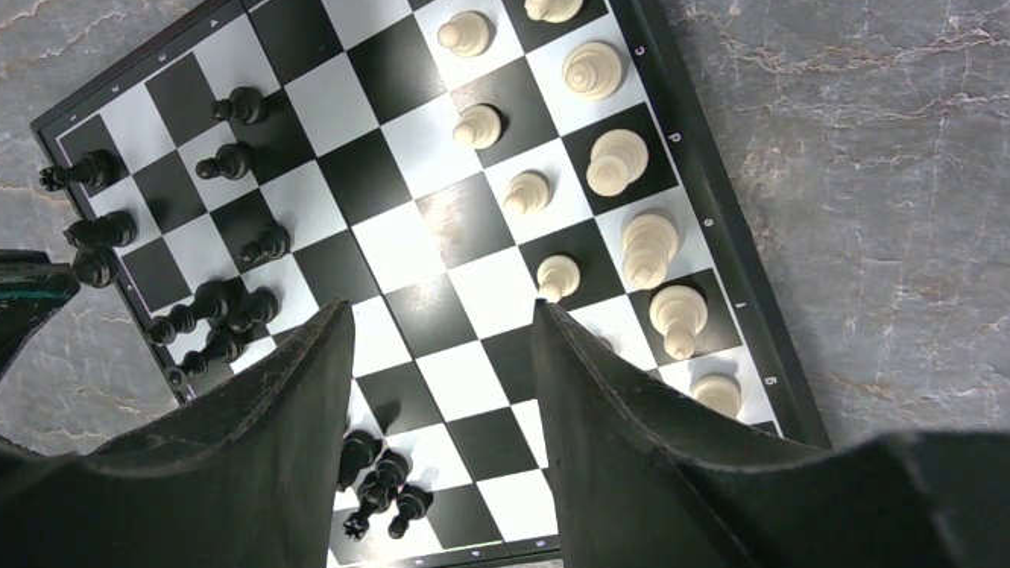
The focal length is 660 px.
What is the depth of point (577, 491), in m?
0.098
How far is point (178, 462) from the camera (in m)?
0.062
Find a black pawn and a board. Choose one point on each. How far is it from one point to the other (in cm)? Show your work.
Black pawn: at (231, 163), depth ≈ 27.5 cm
Board: at (383, 196), depth ≈ 26.5 cm
Offset across the image ≈ 6.7 cm
Depth offset = 27.5 - 26.5 = 1.0 cm
Distance = √(offset across the image² + depth offset²) = √(6.7² + 1.0²) = 6.8 cm
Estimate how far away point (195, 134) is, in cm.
28.6
